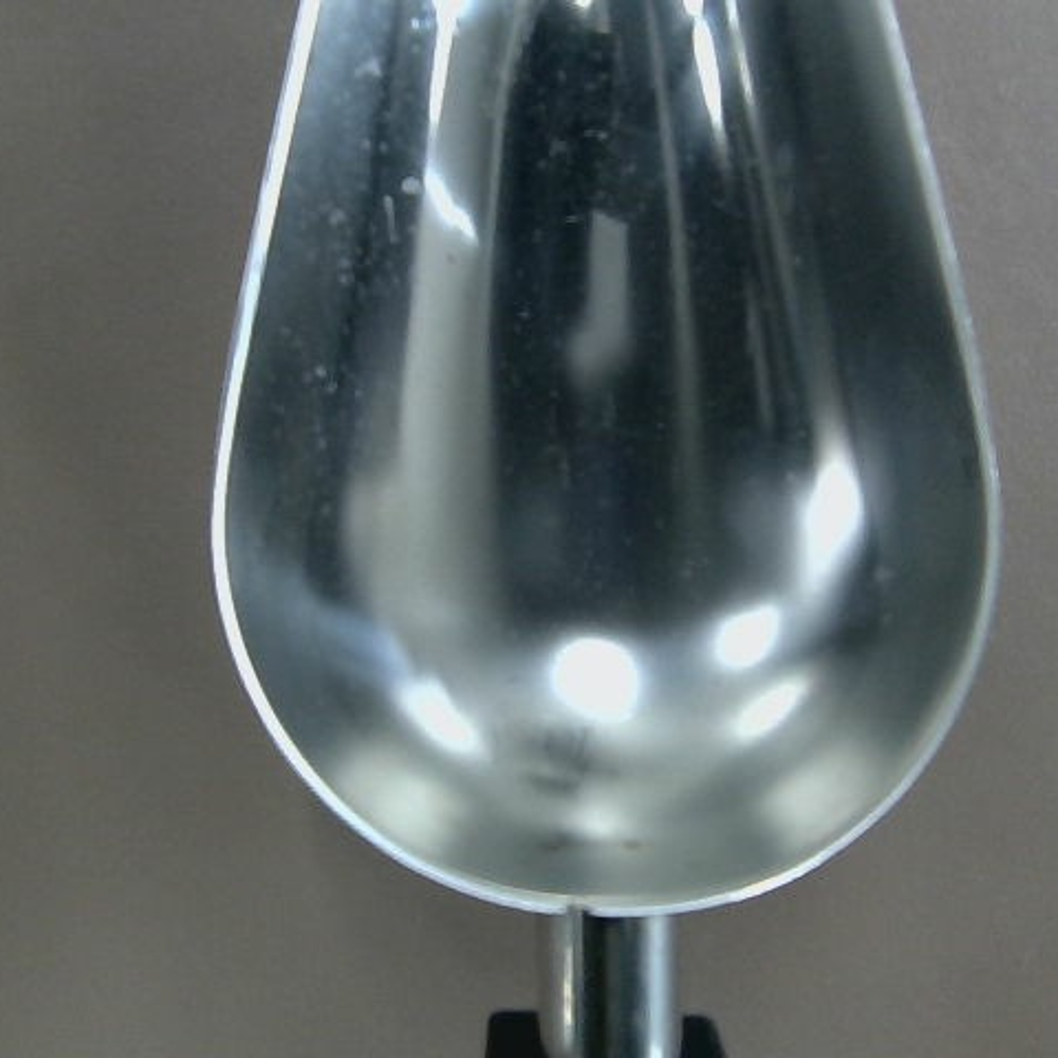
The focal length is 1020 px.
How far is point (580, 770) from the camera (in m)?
0.132
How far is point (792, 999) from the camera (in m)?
0.188
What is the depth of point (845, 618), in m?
0.145
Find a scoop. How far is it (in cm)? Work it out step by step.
Pixel: (609, 490)
Edges: (214, 529), (997, 529)
Size in pixels = 997 - 214 = 783 px
Actual size: about 11.4 cm
Distance = focal length * actual size / size in pixels = 1020 * 11.4 / 783 = 14.9 cm
